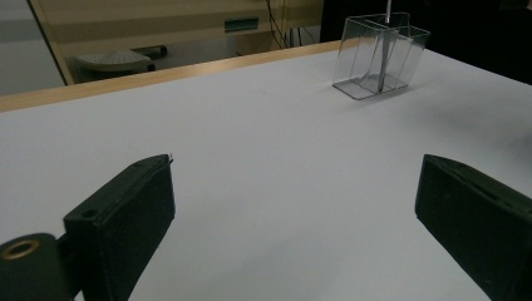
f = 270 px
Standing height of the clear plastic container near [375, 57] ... 10 cm
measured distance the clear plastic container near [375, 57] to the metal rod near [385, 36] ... 3 cm
